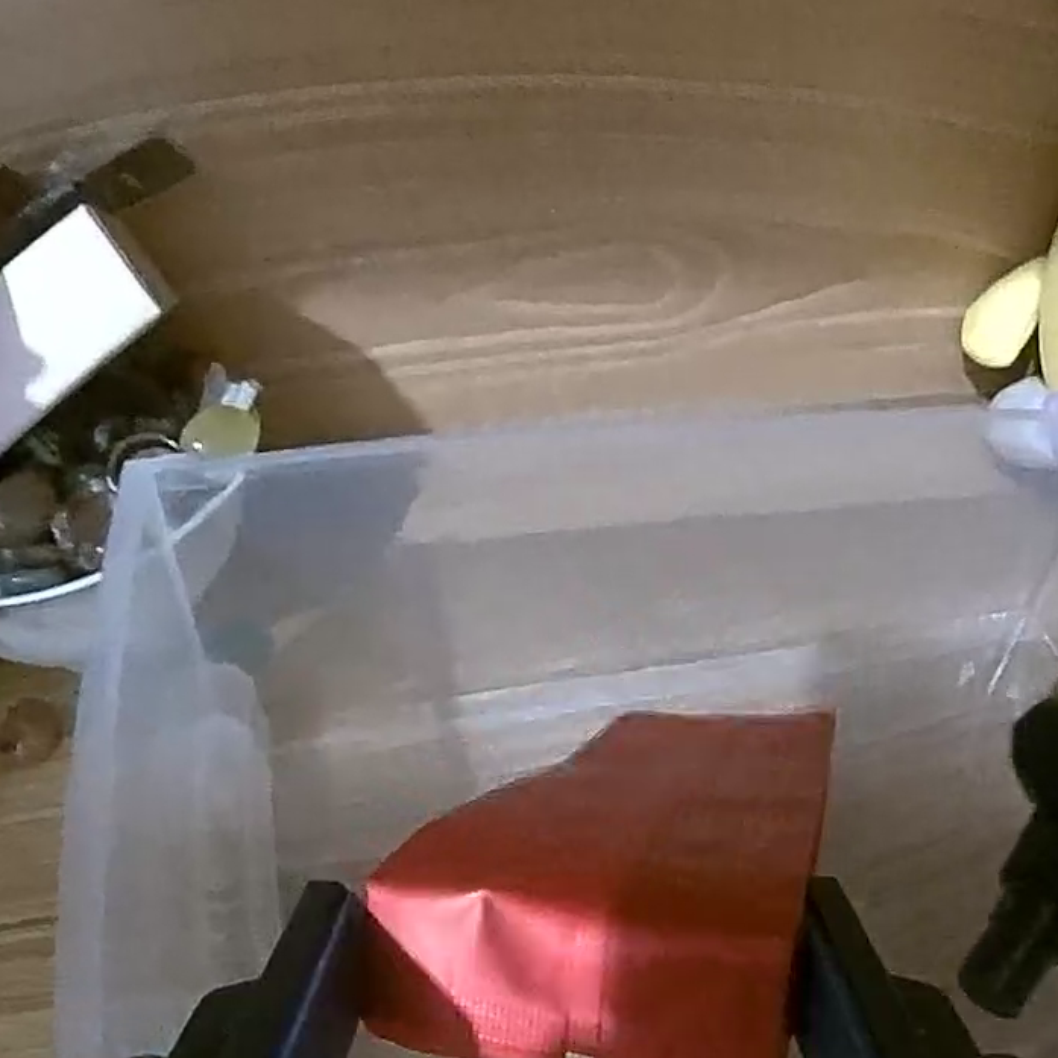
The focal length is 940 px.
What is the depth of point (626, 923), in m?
0.102
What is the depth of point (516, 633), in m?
0.231
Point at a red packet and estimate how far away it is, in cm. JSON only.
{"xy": [595, 928], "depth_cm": 10.2}
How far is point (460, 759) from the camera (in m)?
0.225
